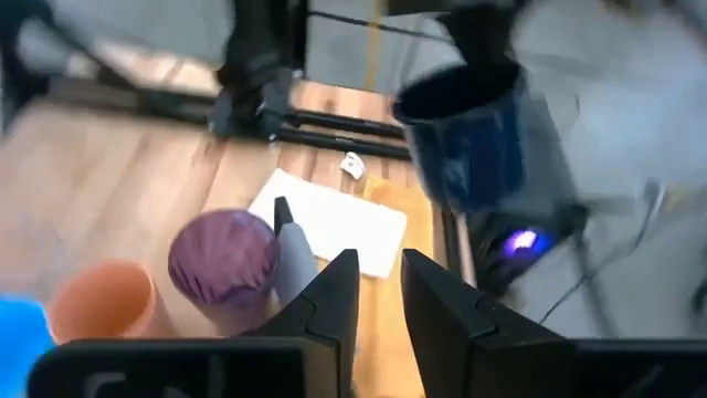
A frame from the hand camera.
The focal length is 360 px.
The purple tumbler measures 10.8 cm across.
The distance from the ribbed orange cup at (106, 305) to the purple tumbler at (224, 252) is 13.9 cm.
